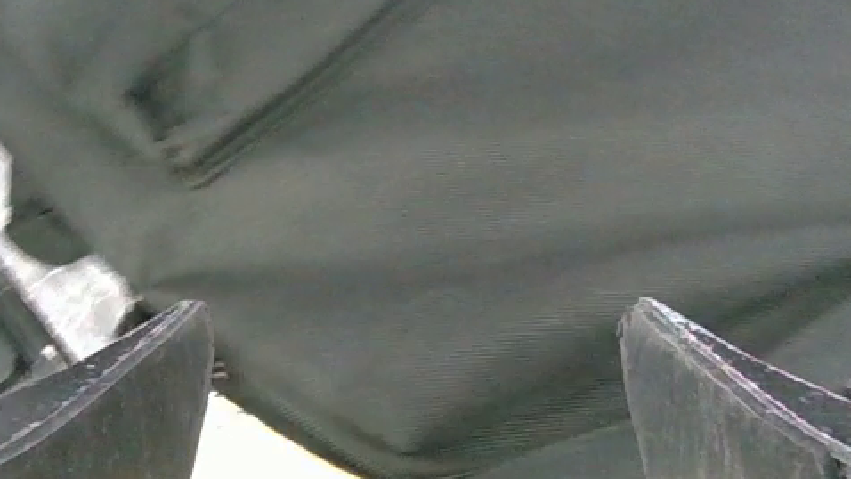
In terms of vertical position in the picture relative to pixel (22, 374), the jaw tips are further up.
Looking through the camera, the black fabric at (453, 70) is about 10.0in away.
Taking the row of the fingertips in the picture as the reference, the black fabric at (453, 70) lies above it.
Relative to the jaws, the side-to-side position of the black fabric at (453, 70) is 0.4in right.
